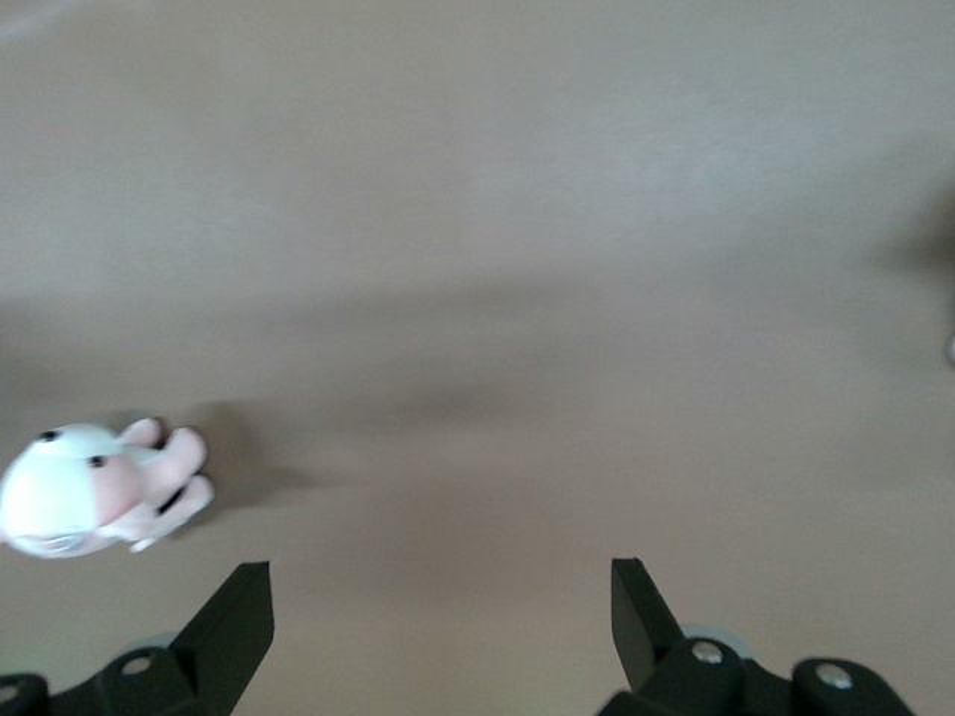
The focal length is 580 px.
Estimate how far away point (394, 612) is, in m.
0.619
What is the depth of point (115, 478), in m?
0.495
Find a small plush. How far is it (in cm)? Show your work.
Position in the image: (87, 488)
Edges: (100, 427), (108, 544)
Size in the image = √((108 − 100)² + (544 − 427)²) = 117 px
Actual size ≈ 10.1 cm
Distance from the camera = focal length × actual size / size in the image = 580 × 10.1 / 117 = 50.1 cm
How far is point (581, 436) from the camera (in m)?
0.539
